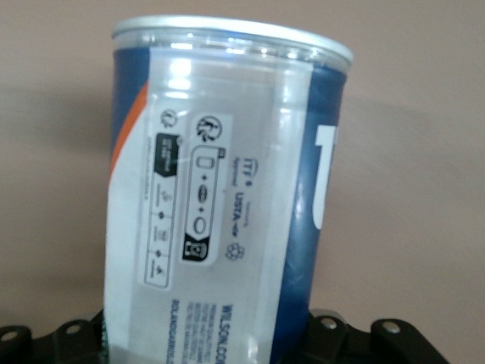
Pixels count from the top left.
Operator: lateral delta fingertips to the can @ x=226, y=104
I need it in millimetres.
Robot: Relative to the jaws, the side-to-side position of the can is 9 millimetres right.
Operator: Depth of the can from the viewer? I need it in millimetres.
Robot: From the viewpoint of this photo, the can is 81 millimetres away.
Operator: quick one: wrist camera frame, up or down for the fingers to point at the can
Robot: In the camera picture, the vertical way to aim at the can is up.
